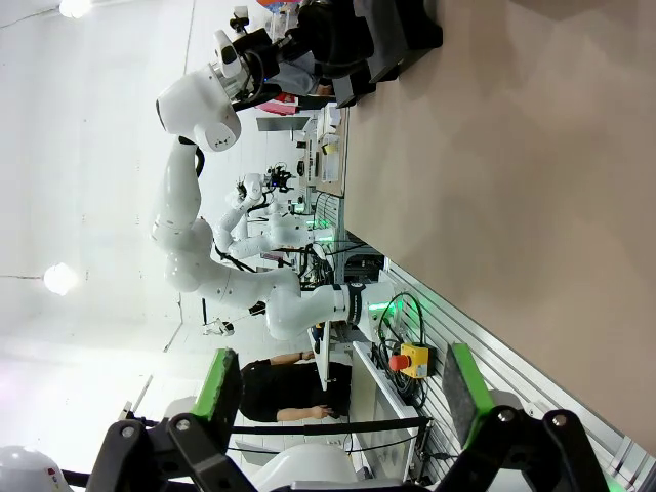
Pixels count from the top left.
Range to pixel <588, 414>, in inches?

14

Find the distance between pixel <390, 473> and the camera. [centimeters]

97

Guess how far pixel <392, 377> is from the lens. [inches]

42

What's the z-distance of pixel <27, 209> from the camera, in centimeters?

366

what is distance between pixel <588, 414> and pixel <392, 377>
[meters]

0.73

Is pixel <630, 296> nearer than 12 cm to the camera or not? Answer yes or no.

no

